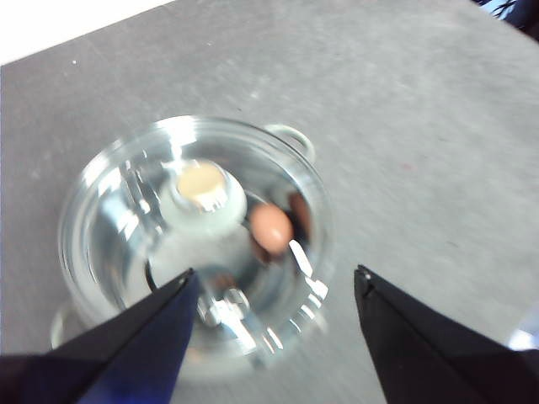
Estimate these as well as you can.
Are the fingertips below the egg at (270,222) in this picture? yes
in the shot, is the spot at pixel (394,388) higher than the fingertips no
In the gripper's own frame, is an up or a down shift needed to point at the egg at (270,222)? down
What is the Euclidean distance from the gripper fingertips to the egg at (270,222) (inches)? roughly 11.3 in
